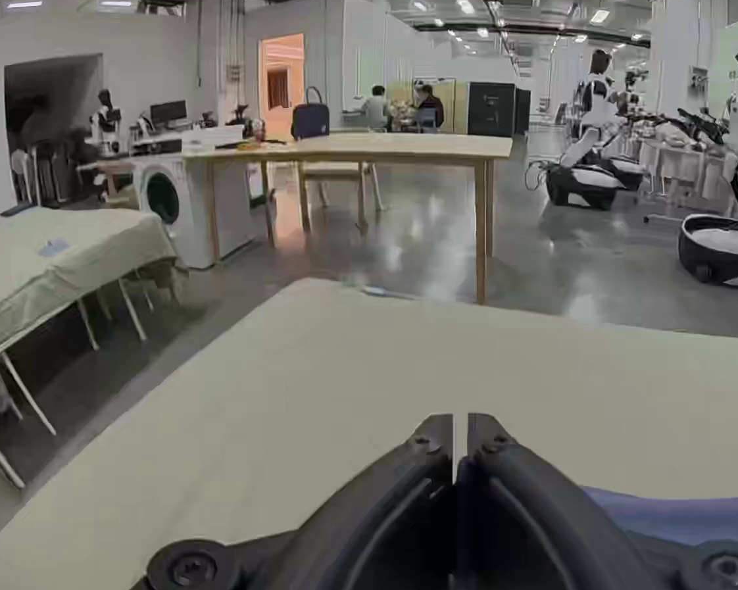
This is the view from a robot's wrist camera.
<question>What distance is the spot at pixel (631,182) from the camera at? Tell me briefly.</question>
<answer>It's 348 cm away.</answer>
<question>The spot at pixel (262,64) or the spot at pixel (329,430): which one is nearer the camera? Tell me briefly.</question>
<answer>The spot at pixel (329,430) is the nearer one.</answer>
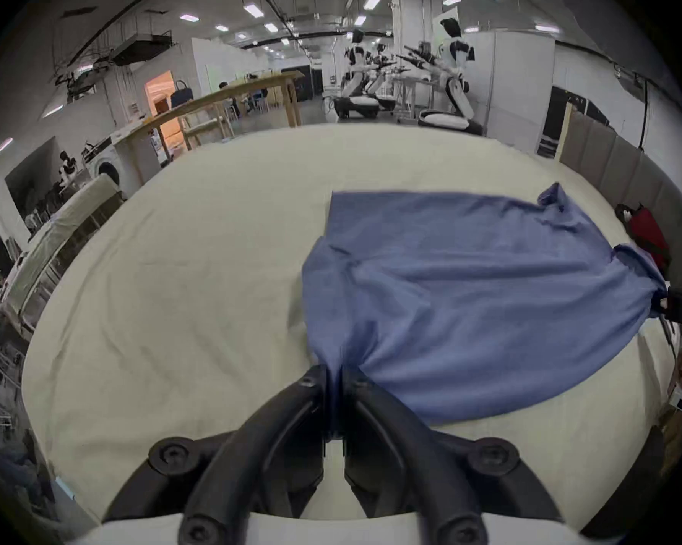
<question>What distance is the spot at pixel (249,136) from the camera at? Tell me briefly.</question>
<answer>It's 75 cm away.</answer>
<question>The spot at pixel (198,325) or the spot at pixel (183,417): which one is nearer the camera? Tell me briefly.</question>
<answer>The spot at pixel (183,417) is the nearer one.</answer>
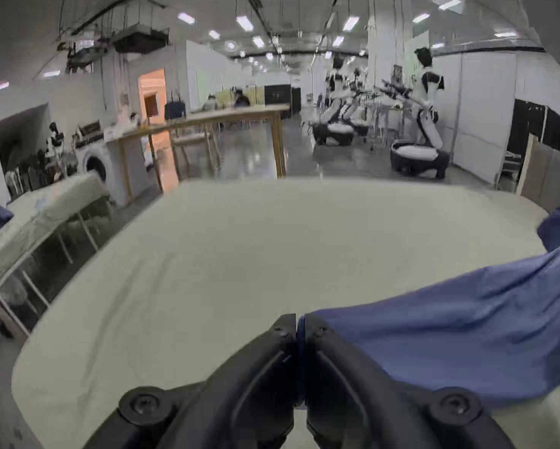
<question>What distance is the spot at pixel (385,74) from the camera at? Tell me briefly.</question>
<answer>It's 408 cm away.</answer>
<question>The spot at pixel (317,133) or the spot at pixel (323,282): which one is nearer the camera? Tell me briefly.</question>
<answer>The spot at pixel (323,282) is the nearer one.</answer>
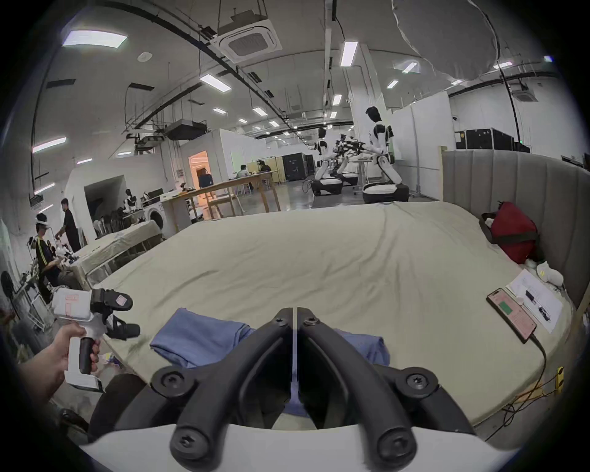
<question>What distance is the spot at pixel (416,181) from the camera at? Tell me briefly.</question>
<answer>It's 270 cm away.</answer>
<question>The spot at pixel (221,178) or the spot at pixel (390,198): which one is nearer the camera? Tell me briefly.</question>
<answer>The spot at pixel (390,198) is the nearer one.</answer>
